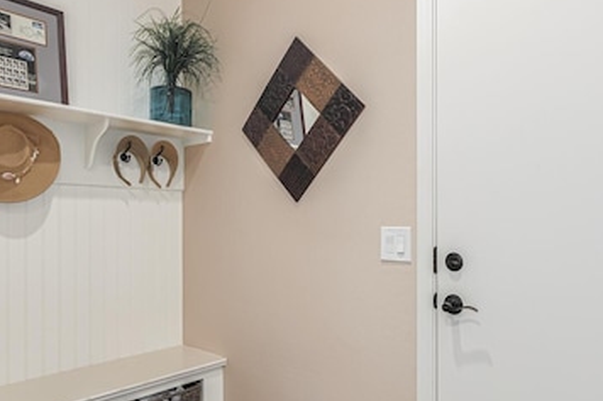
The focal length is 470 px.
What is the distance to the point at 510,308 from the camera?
1.44m

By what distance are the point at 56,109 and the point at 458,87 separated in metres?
1.59

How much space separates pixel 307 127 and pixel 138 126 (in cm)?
86

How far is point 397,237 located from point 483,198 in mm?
346

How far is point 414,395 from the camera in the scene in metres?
1.65

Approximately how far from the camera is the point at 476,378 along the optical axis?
151cm

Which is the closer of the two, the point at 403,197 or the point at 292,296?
the point at 403,197

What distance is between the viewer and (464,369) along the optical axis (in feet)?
5.04

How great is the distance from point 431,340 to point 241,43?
5.50ft

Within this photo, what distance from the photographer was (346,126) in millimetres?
1892

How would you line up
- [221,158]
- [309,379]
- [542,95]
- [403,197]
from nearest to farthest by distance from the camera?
[542,95] < [403,197] < [309,379] < [221,158]

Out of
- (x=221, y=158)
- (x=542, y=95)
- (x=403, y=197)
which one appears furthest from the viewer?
(x=221, y=158)

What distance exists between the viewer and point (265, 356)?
87.0 inches

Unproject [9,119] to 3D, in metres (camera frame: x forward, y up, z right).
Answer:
(2.11, 0.34, -1.24)

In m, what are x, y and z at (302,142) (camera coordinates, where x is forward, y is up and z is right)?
(2.06, 0.24, 0.01)

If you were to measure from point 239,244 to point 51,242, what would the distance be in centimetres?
85

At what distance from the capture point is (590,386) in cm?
128

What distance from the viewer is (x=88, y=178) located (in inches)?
92.9

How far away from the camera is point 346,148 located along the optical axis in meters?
1.90

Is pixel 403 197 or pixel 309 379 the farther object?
pixel 309 379

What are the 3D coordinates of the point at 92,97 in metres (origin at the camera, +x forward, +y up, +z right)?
(2.41, 0.50, -1.02)

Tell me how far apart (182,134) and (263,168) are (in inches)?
22.4
